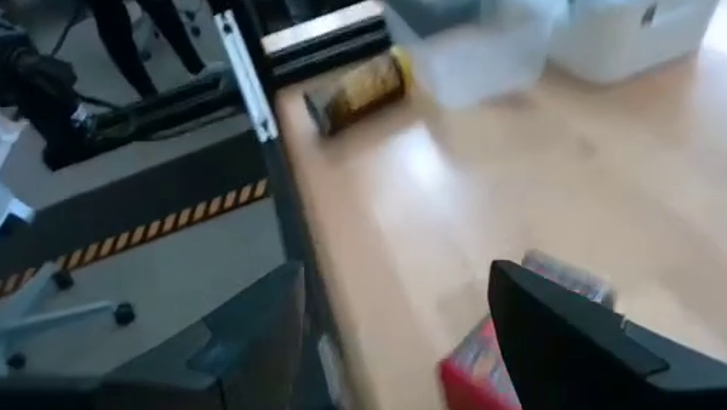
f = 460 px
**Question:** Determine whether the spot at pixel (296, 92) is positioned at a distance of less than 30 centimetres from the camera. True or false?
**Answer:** False.

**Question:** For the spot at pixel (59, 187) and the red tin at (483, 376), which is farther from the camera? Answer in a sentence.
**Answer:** The more distant is the spot at pixel (59, 187).

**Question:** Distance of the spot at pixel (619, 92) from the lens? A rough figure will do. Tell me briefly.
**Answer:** Close to 42 centimetres.

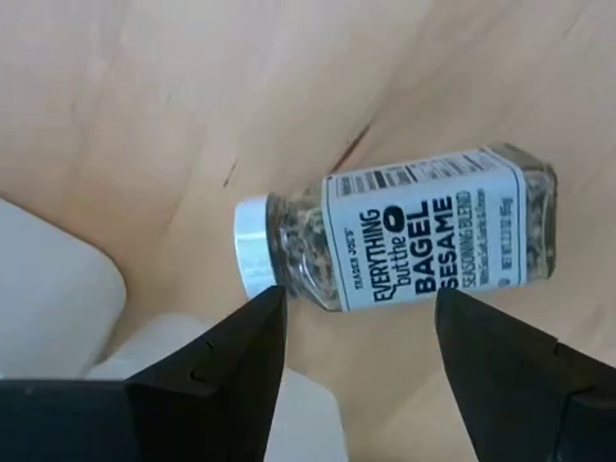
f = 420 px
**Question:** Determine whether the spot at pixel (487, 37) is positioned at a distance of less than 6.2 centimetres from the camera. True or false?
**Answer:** False.

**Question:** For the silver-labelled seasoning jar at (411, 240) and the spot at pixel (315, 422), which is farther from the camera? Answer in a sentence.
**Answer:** The more distant is the spot at pixel (315, 422).

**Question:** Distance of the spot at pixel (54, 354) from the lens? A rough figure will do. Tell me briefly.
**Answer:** Close to 15 centimetres.

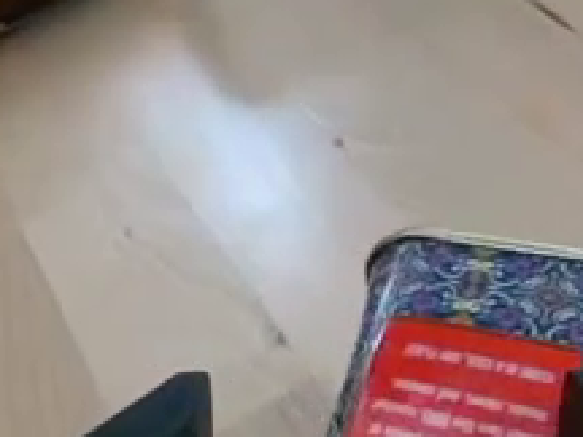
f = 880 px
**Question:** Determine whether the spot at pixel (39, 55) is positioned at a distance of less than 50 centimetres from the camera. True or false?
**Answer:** True.

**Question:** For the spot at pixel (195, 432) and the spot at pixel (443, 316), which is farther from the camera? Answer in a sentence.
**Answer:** The more distant is the spot at pixel (443, 316).

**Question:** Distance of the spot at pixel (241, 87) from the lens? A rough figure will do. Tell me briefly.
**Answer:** Close to 31 centimetres.

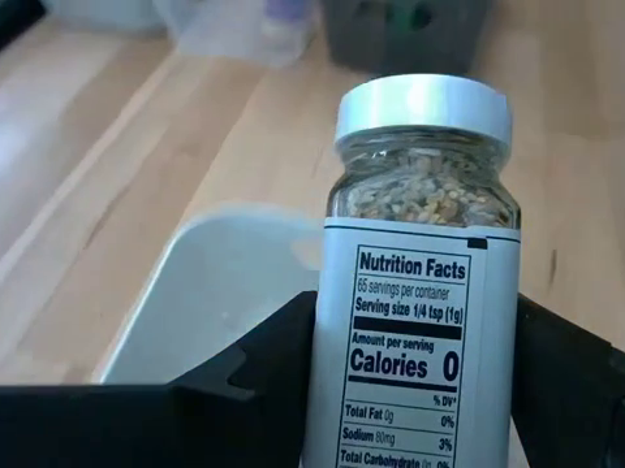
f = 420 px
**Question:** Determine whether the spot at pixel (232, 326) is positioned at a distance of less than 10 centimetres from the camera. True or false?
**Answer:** False.

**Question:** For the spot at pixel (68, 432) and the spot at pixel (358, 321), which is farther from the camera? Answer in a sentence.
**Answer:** The more distant is the spot at pixel (358, 321).

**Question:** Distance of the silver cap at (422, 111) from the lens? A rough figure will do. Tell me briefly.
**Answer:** Close to 9 centimetres.

